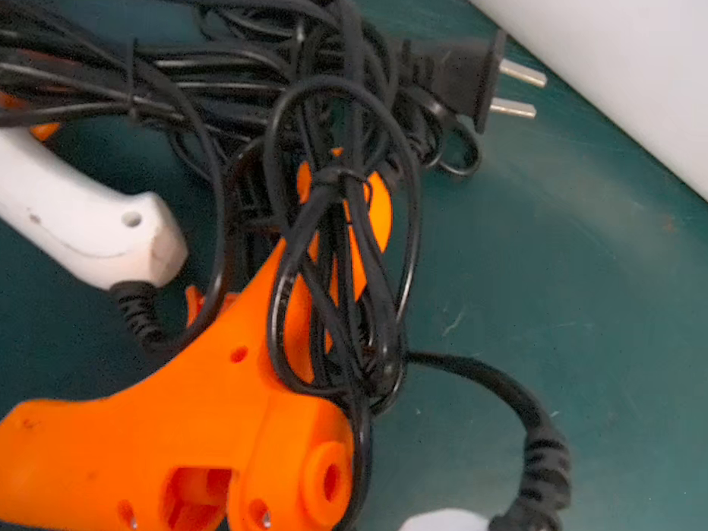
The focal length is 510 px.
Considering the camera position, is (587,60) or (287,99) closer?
(287,99)

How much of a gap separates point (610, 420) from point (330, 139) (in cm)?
14.1

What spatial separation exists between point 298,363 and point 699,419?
17.3 cm

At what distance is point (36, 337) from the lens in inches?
6.89

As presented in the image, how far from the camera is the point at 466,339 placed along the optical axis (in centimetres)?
18.5

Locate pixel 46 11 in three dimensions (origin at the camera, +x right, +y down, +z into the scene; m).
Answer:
(-0.071, -0.057, 0.163)

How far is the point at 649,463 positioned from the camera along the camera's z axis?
177 millimetres

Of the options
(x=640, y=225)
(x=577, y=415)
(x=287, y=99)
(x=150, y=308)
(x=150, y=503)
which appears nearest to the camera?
(x=150, y=503)

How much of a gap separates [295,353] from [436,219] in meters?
0.095

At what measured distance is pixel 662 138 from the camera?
184mm

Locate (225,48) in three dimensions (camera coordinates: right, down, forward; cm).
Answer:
(-2.9, -5.0, 15.4)

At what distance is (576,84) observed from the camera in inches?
7.74

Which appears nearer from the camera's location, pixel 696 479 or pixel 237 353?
pixel 237 353

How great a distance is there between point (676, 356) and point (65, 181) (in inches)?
8.40

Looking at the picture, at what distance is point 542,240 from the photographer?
197 millimetres

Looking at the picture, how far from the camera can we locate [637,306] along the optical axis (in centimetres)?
19.2

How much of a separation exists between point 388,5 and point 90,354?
0.504 feet

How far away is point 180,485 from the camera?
0.379 ft

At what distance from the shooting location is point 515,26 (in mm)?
196

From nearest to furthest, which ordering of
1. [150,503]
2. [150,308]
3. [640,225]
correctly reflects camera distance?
[150,503]
[150,308]
[640,225]

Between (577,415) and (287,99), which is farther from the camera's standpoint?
(577,415)

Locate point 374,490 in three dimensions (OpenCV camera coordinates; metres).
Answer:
(0.007, 0.072, 0.171)

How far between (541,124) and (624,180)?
0.139 feet
